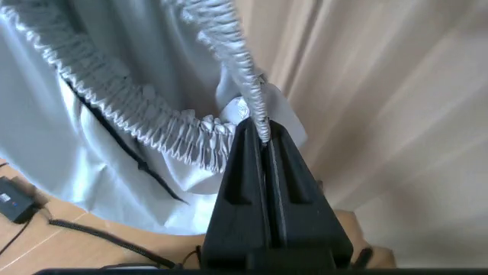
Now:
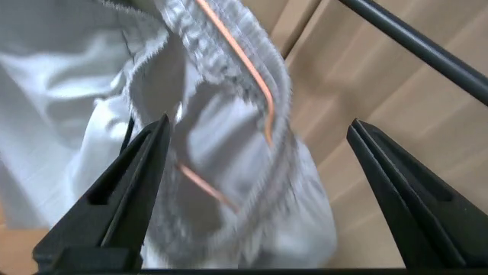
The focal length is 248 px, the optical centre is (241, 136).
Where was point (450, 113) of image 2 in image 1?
out of view
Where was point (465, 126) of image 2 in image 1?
out of view
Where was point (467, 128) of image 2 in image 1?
out of view
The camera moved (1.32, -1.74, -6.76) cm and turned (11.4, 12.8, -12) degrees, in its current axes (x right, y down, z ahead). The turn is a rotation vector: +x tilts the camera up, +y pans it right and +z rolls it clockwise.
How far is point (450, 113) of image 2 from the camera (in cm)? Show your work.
Same point in image 1: out of view, so can't triangulate
Depth by eye ≈ 50.7 cm
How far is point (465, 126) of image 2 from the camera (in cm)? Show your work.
Same point in image 1: out of view, so can't triangulate
Depth by eye ≈ 49.5 cm
